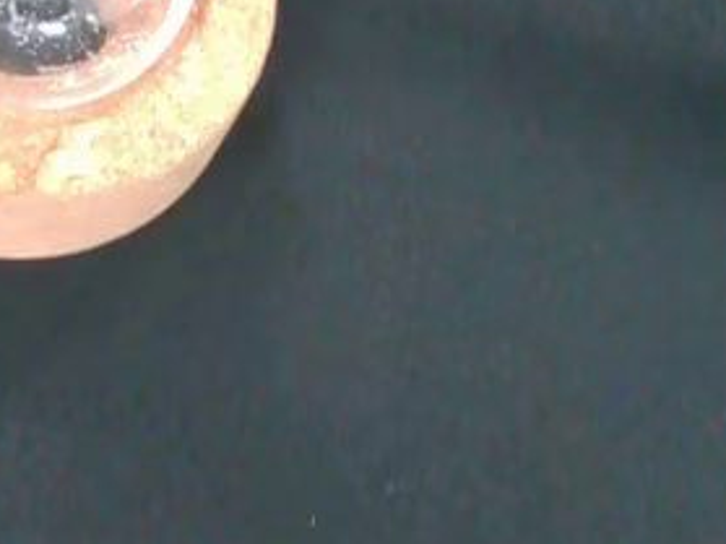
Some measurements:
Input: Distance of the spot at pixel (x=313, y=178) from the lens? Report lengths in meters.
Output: Somewhere near 0.276 m.
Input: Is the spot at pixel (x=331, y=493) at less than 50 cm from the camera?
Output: yes
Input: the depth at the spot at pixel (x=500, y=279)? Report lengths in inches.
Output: Roughly 11.1 in from the viewpoint.
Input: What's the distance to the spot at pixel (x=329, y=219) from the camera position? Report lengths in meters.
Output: That's 0.274 m.
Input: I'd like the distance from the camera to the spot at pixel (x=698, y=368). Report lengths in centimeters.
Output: Somewhere near 28.9 cm.
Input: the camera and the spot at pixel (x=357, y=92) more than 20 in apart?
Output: no
